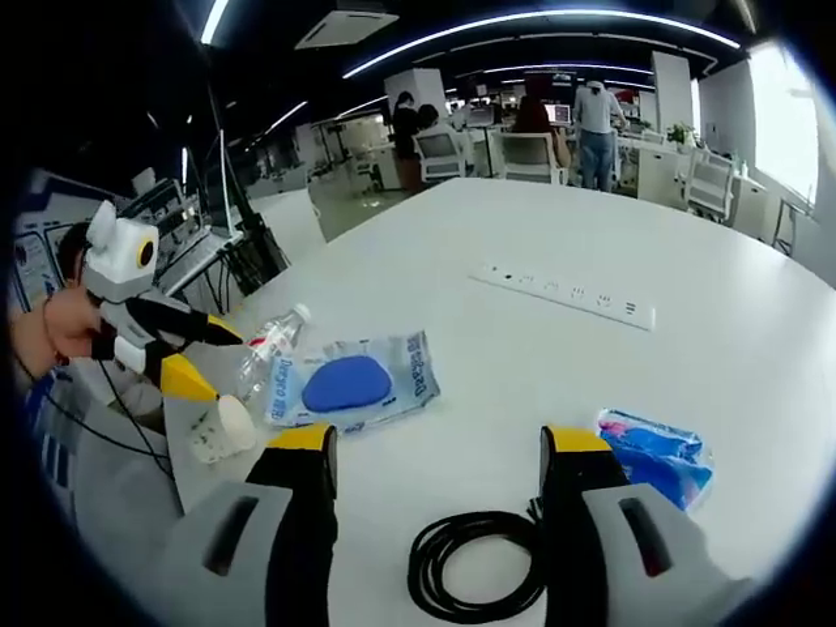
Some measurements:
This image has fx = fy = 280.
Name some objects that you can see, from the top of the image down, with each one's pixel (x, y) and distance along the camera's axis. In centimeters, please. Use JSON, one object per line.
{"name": "computer monitor", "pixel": [557, 114], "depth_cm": 229.9}
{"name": "white office chair", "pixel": [528, 157], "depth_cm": 179.1}
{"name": "white office chair", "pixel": [442, 157], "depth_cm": 250.9}
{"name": "white power strip", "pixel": [605, 303], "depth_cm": 33.3}
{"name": "clear plastic bottle", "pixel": [278, 336], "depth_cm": 34.2}
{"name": "blue tissue packet", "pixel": [358, 380], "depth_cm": 30.1}
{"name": "blue wet wipes pack", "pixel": [350, 385], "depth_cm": 29.7}
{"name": "white cup", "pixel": [226, 430], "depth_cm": 21.4}

